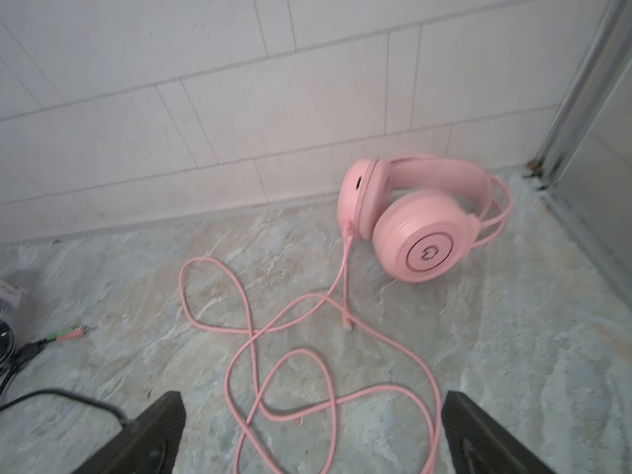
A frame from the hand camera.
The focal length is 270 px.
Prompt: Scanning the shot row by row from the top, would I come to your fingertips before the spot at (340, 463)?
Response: yes

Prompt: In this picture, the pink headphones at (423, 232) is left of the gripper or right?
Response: right

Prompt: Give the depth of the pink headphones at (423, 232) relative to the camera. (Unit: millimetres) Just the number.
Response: 267

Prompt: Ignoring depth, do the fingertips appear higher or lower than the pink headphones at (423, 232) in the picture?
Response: lower

